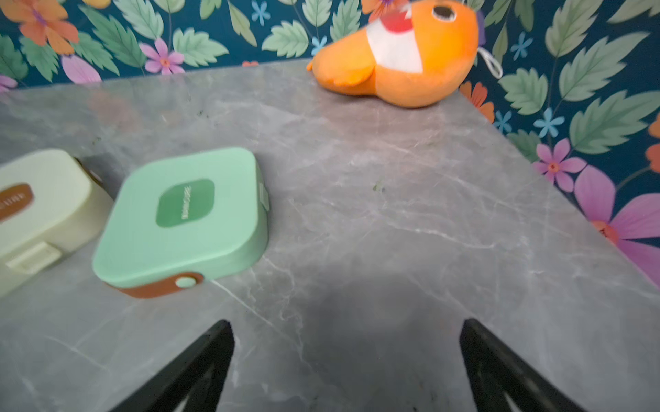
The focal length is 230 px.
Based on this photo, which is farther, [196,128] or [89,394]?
[196,128]

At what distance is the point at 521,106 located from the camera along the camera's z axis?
30.6 cm

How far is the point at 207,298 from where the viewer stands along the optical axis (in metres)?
0.16

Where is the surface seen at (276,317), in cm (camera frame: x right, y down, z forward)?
(-4.0, 7.2, 15.6)

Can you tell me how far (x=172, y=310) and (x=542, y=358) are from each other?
0.787ft

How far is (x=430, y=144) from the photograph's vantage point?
265 mm

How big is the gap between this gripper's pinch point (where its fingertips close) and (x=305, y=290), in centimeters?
7.4

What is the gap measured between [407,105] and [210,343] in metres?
0.29

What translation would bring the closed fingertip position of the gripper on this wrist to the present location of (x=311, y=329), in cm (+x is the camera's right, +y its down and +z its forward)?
(-1.6, 2.7, 5.7)

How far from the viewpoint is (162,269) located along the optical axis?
14.5 centimetres

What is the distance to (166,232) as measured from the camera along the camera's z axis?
0.16 meters

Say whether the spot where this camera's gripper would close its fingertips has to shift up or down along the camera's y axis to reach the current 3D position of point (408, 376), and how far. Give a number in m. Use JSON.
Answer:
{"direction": "down", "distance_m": 0.046}

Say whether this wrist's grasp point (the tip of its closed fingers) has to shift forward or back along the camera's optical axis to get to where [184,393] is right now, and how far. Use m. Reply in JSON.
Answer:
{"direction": "back", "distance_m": 0.020}

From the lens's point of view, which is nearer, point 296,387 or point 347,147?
point 296,387

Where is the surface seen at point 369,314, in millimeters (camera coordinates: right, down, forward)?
(23, 72, 158)

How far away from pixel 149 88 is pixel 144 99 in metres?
0.03

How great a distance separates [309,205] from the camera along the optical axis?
8.23 inches

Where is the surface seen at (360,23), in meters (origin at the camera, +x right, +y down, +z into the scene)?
(0.039, -0.268, 0.373)

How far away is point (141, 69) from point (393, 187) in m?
0.42

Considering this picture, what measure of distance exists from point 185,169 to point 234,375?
154 millimetres

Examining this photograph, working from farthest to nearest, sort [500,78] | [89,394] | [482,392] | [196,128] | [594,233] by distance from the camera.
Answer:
[500,78] > [196,128] > [594,233] > [89,394] > [482,392]

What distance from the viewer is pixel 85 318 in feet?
0.51

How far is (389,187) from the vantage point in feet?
0.74

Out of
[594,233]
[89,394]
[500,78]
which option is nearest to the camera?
[89,394]

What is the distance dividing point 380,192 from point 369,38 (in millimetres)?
154

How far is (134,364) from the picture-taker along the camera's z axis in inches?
5.52

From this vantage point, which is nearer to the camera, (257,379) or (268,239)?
(257,379)
